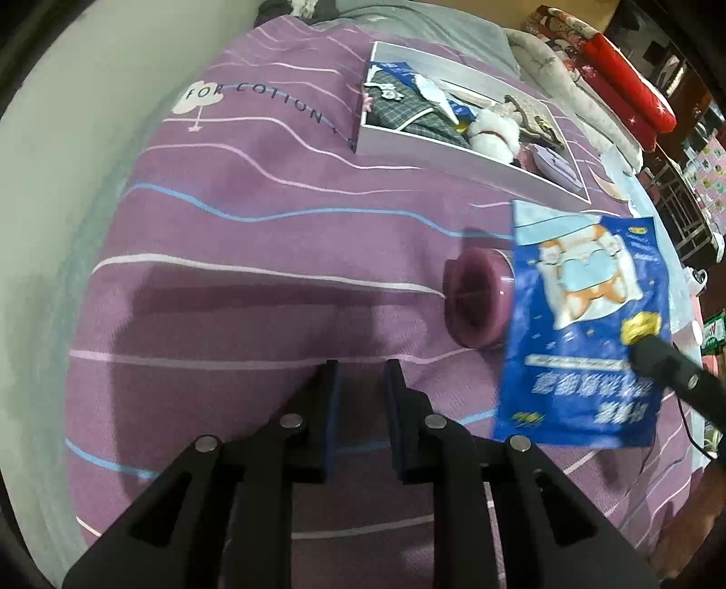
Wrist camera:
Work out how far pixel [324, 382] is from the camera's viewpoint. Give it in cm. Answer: ~10.1 centimetres
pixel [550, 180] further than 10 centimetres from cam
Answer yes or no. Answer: Yes
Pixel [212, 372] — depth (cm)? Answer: ~9.6 centimetres
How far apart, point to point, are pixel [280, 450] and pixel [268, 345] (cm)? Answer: ~5.1 centimetres
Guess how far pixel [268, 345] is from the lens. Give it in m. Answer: ~0.109 metres
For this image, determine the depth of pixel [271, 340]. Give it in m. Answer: ~0.110 metres
